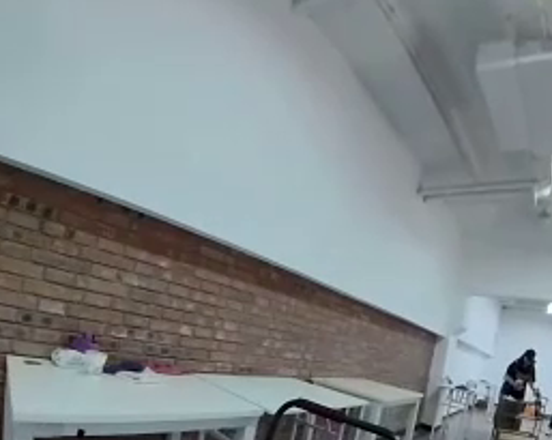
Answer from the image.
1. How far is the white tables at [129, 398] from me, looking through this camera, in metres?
about 0.83m
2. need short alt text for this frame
White tables along a half-brick, half-white wall
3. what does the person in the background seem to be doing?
They seem to be leaning over something at the far end of the room, but the exact task isn't clear.
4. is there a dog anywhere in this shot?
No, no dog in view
